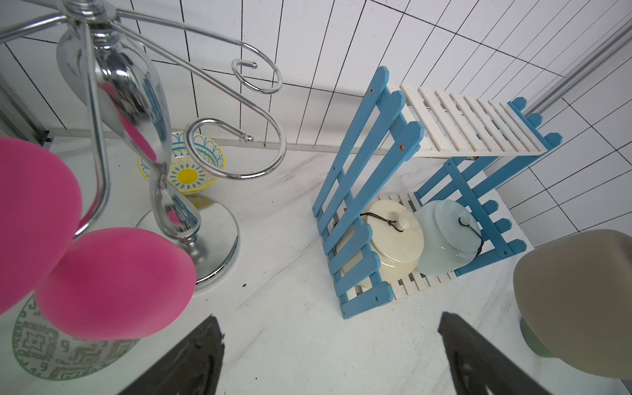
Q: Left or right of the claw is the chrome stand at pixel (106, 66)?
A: Left, as far as I can tell.
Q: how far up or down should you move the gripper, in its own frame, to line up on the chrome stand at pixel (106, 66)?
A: Shift 0.094 m up.
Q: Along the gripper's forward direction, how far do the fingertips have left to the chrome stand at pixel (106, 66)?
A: About 0.088 m.
